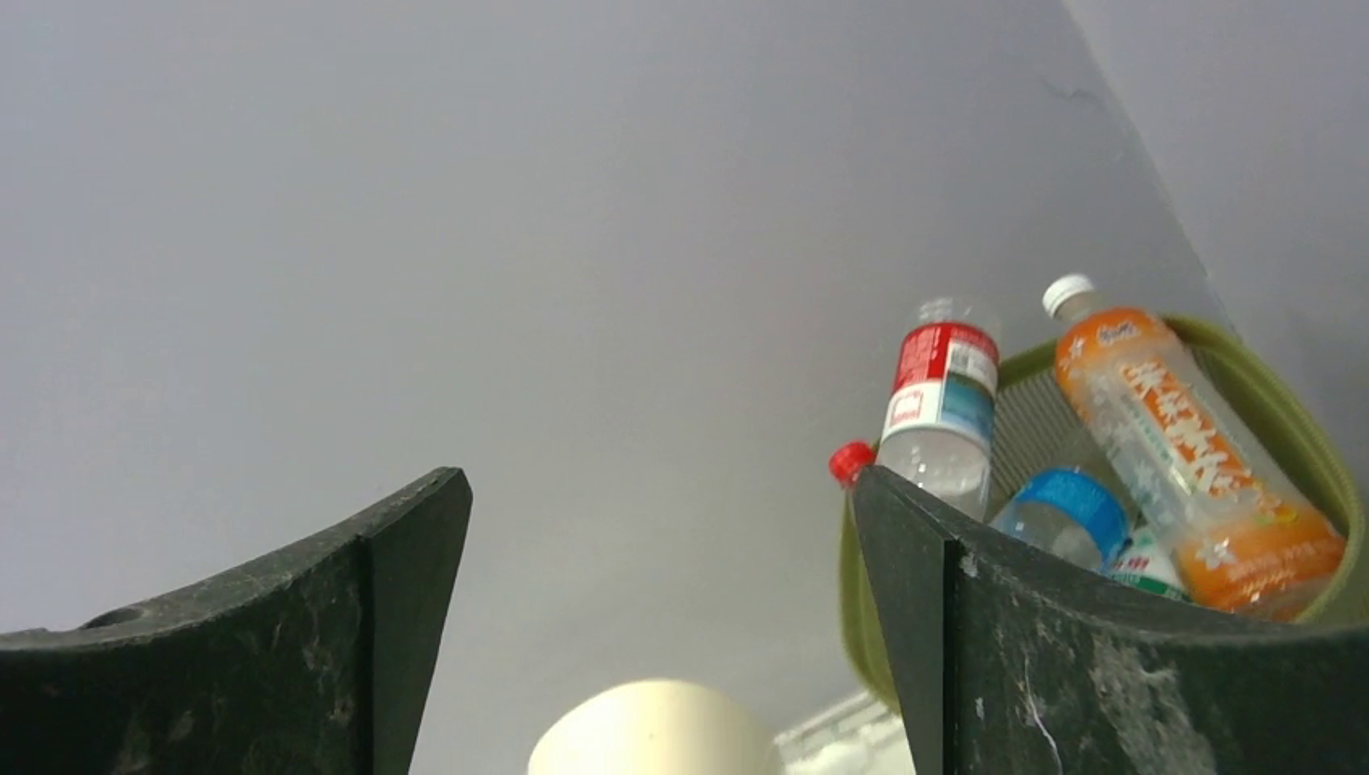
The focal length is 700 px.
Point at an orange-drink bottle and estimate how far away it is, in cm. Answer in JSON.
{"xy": [1251, 541], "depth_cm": 30.5}
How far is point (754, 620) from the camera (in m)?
0.686
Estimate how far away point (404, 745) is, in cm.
11.6
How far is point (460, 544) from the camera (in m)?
0.145
